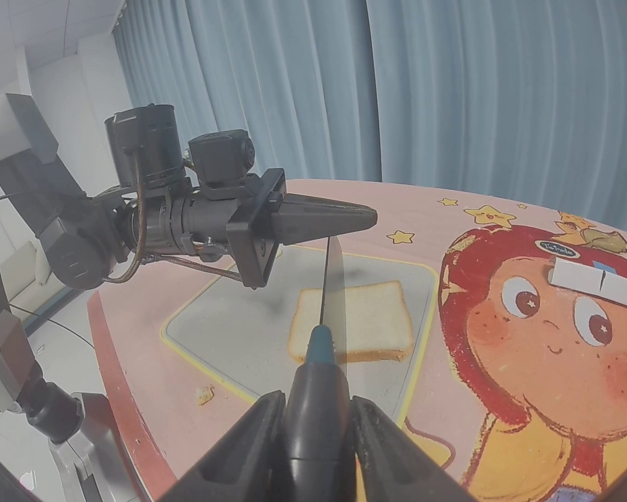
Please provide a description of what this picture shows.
A robotic arm reaches over a table with a cartoon-patterned covering, where a blade is positioned at a slice of bread on a pale board with a yellow edge, in front of blue-grey curtains.
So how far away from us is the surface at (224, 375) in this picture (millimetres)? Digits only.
174
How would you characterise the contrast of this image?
Low, with a hazy, washed-out appearance.
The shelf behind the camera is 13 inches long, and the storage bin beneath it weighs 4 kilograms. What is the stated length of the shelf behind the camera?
The shelf behind the camera is stated to be 13 inches long.
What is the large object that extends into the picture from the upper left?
It is a dark robotic arm with a tapered gripper at its end.
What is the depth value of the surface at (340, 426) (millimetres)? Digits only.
58
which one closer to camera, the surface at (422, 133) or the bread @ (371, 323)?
bread @ (371, 323)
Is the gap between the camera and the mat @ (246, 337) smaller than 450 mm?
yes
